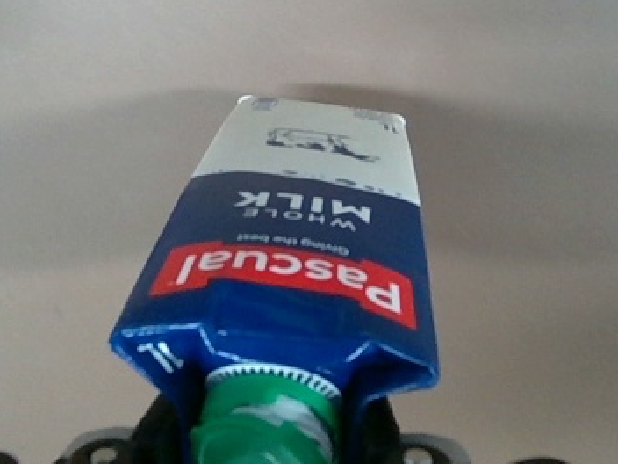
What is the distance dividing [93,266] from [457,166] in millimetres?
217

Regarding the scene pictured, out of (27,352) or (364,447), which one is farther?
(27,352)

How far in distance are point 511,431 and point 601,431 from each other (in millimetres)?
56

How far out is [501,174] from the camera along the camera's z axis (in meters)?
0.37

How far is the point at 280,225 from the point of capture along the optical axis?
0.17m

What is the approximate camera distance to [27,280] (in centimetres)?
40.8

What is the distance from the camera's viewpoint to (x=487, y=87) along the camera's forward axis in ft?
1.17

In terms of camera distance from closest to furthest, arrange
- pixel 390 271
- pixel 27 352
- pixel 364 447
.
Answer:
pixel 364 447, pixel 390 271, pixel 27 352

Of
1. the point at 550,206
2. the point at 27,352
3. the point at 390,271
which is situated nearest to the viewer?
the point at 390,271

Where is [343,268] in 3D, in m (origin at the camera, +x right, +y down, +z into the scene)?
(0.008, 0.008, 0.152)

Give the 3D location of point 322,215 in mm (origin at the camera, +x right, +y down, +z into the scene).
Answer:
(3, -4, 173)

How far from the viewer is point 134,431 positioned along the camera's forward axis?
13.4 centimetres

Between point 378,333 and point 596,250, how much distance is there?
29.5cm

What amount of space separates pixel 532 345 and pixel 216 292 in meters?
0.32

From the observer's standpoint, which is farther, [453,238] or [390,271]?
[453,238]

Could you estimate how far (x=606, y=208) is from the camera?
0.38 m

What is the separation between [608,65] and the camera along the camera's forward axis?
349mm

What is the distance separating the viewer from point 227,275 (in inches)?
5.71

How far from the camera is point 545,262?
392 mm

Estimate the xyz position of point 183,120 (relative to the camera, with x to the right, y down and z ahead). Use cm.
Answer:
(-6.8, -6.1, 36.8)

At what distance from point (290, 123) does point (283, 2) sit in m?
0.13

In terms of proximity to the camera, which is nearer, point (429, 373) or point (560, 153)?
point (429, 373)

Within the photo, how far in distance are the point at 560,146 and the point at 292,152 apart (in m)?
0.21
